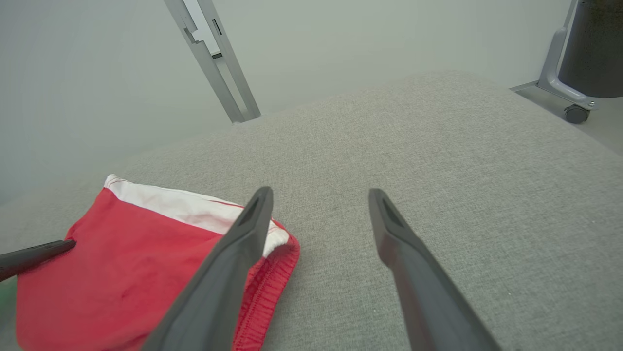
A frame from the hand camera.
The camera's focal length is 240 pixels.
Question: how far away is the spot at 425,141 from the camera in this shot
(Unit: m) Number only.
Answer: 0.265

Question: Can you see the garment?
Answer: Yes.

